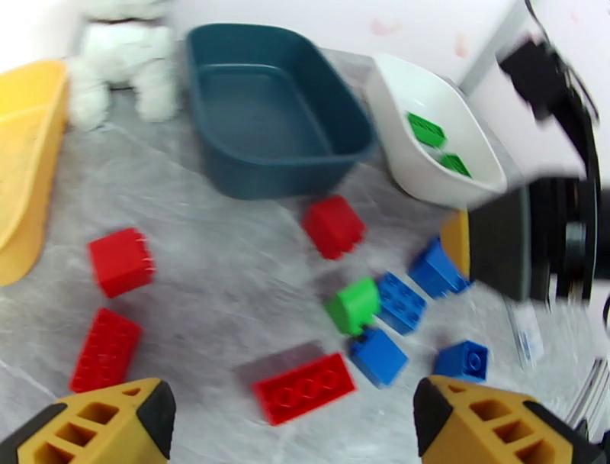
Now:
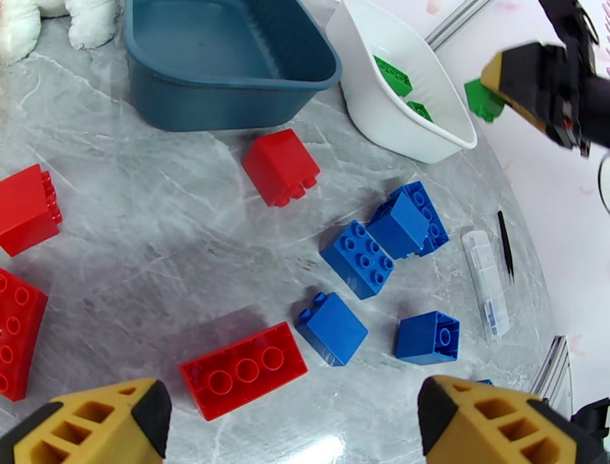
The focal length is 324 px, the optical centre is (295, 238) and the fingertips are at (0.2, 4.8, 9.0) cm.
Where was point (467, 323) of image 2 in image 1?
[502, 351]
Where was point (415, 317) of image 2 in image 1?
[451, 347]
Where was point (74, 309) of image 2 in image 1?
[166, 341]
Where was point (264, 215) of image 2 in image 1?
[321, 267]
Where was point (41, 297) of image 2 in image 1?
[138, 331]
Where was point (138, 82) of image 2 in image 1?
[211, 160]
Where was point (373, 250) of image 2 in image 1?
[407, 295]
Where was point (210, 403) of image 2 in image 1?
[278, 413]
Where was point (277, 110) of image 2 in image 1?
[326, 180]
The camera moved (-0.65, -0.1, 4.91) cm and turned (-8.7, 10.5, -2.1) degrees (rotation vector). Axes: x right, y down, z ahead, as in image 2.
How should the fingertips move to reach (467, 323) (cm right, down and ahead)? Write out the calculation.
Same point in image 1: (502, 351)
Lens distortion: too large to triangulate
Depth ≈ 28.6 cm
Right of the camera ≈ 17.6 cm
Down from the camera ≈ 8.7 cm
Offset = (right, down, depth) - fingertips = (17.6, 8.7, 28.6) - (0.2, 4.8, 9.0) = (17.4, 3.9, 19.6) cm
Between the fingers? no
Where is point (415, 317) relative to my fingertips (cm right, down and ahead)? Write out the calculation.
Same point in image 1: (451, 347)
Lens distortion: too large to triangulate
Depth ≈ 22.4 cm
Right of the camera ≈ 9.0 cm
Down from the camera ≈ 5.9 cm
Offset = (right, down, depth) - fingertips = (9.0, 5.9, 22.4) - (0.2, 4.8, 9.0) = (8.8, 1.1, 13.4) cm
Between the fingers? no
